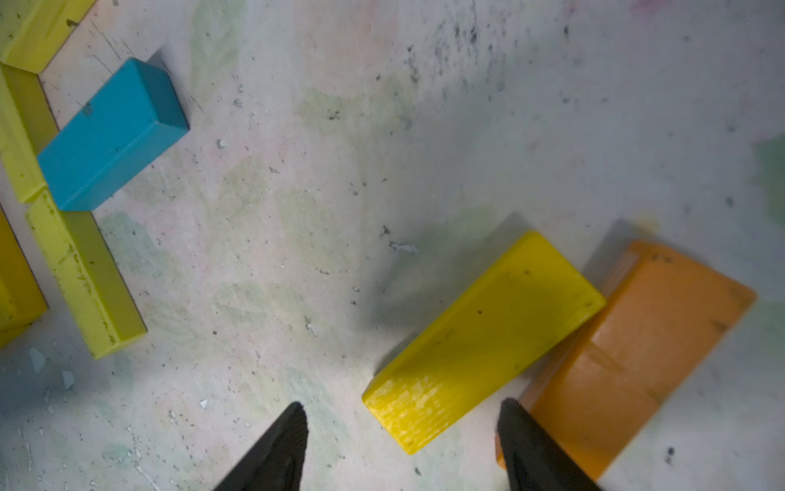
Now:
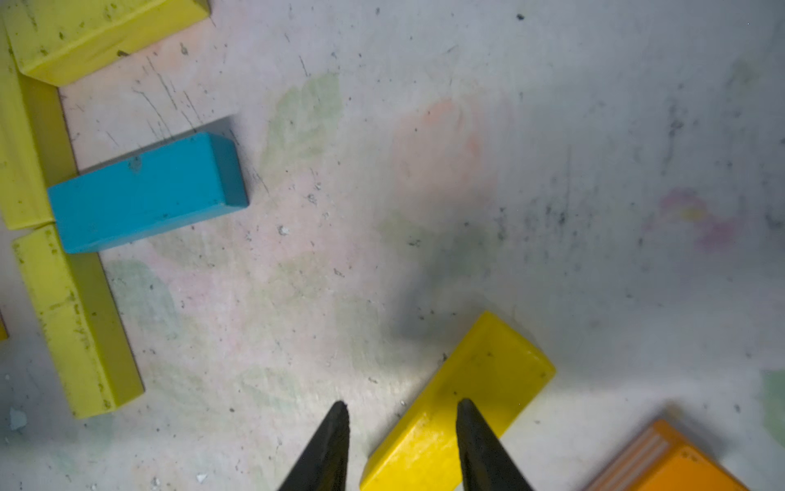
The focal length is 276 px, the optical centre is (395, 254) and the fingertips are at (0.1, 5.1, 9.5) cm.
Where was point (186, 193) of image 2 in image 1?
[128, 122]
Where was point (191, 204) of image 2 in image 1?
[133, 130]
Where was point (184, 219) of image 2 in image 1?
[133, 148]
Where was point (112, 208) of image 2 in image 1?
[81, 157]
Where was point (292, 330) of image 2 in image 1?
[247, 240]
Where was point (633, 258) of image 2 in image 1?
[562, 53]
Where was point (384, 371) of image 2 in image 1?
[332, 259]
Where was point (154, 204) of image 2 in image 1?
[108, 142]
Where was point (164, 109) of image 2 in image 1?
[111, 64]
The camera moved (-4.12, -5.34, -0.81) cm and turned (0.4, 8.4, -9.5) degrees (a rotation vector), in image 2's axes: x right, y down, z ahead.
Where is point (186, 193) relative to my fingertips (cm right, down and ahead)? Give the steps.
In image 1: (128, 122)
Lens distortion: small
Without the rotation = (128, 122) rotated by (-0.4, -8.4, 9.5) degrees = (70, 49)
Parallax in y = 49 - 193 = -144 px
Pixels from centre = 49 - 254 = -205 px
Depth = (focal length · move down - pixels from centre · move ahead) / parallax = (276 · (-5.34) - (-205) · (-0.81)) / (-144) = (-1473.84 - 166.05) / (-144) = -1639.89 / (-144) = 11.4 cm
Right of the camera ≈ -8.7 cm
Down from the camera ≈ -2.3 cm
From the fingertips = (right, down, depth) - fingertips = (-8.7, -2.3, 11.4) - (0.1, 5.1, 9.5) = (-8.8, -7.4, 1.9) cm
Would closing now pinch that exact spot? no
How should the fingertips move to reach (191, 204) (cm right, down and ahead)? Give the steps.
In image 1: (133, 130)
Lens distortion: small
Without the rotation = (133, 130) rotated by (-0.4, -8.4, 9.5) degrees = (75, 60)
Parallax in y = 60 - 204 = -144 px
Pixels from centre = 60 - 254 = -194 px
Depth = (focal length · move down - pixels from centre · move ahead) / parallax = (276 · (-5.34) - (-194) · (-0.81)) / (-144) = (-1473.84 - 157.14) / (-144) = -1630.98 / (-144) = 11.3 cm
Right of the camera ≈ -8.4 cm
Down from the camera ≈ -1.9 cm
From the fingertips = (right, down, depth) - fingertips = (-8.4, -1.9, 11.3) - (0.1, 5.1, 9.5) = (-8.5, -7.0, 1.8) cm
Would closing now pinch that exact spot? no
